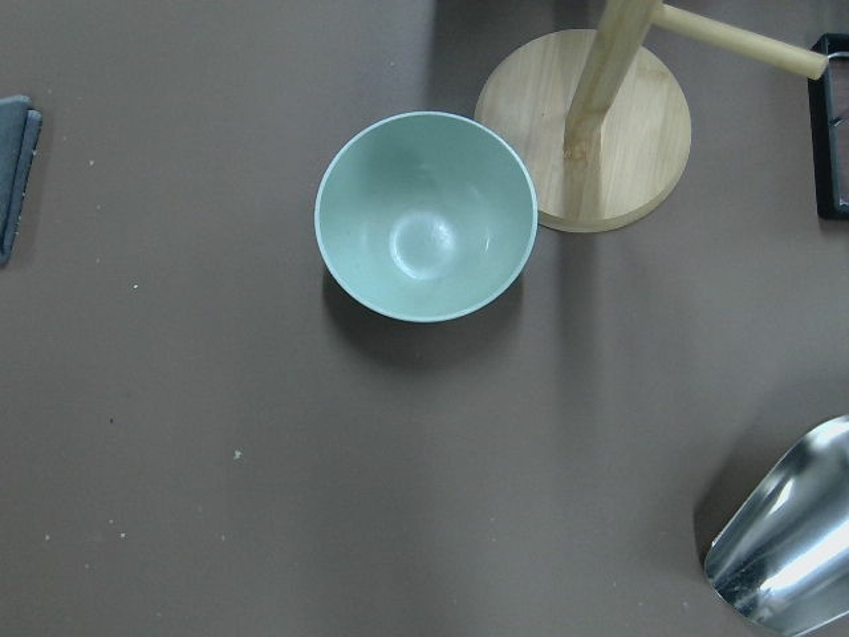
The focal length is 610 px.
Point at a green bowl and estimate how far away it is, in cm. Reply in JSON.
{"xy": [426, 205], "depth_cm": 42.0}
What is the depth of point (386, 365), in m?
0.410
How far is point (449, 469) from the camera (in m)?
0.395
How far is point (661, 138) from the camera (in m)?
0.423
